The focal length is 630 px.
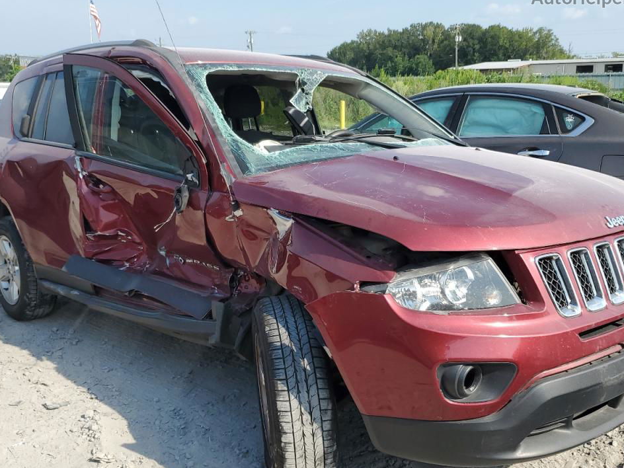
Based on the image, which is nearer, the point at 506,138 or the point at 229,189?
the point at 229,189

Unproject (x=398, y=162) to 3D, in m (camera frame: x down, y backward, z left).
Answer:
(-0.32, -2.87, -0.39)

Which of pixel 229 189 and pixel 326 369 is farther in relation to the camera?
pixel 229 189

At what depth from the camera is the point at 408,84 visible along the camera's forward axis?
28.5 metres

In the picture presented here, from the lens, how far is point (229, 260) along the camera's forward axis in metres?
2.94

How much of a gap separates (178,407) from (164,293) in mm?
602

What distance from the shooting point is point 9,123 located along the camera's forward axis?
15.5 ft

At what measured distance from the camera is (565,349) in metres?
2.05

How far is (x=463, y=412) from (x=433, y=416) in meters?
0.10

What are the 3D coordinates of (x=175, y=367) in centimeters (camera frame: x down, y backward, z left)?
(80, -377, 82)

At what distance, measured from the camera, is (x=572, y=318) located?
210cm

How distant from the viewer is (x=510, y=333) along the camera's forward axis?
200cm

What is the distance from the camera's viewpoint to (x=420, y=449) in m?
2.12

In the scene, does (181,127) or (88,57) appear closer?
(181,127)

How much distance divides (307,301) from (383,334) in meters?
0.36

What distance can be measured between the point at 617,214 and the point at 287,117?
2.00 m

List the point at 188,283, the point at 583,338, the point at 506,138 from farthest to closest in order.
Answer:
the point at 506,138
the point at 188,283
the point at 583,338

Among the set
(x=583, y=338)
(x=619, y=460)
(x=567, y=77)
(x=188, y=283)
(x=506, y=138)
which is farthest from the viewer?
(x=567, y=77)

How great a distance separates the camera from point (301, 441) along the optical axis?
2330mm

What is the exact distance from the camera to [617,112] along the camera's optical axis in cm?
516

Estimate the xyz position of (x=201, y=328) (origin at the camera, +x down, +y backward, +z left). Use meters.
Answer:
(0.45, -2.99, 0.52)

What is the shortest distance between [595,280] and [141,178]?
7.38 feet

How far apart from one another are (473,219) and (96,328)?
3.18 meters
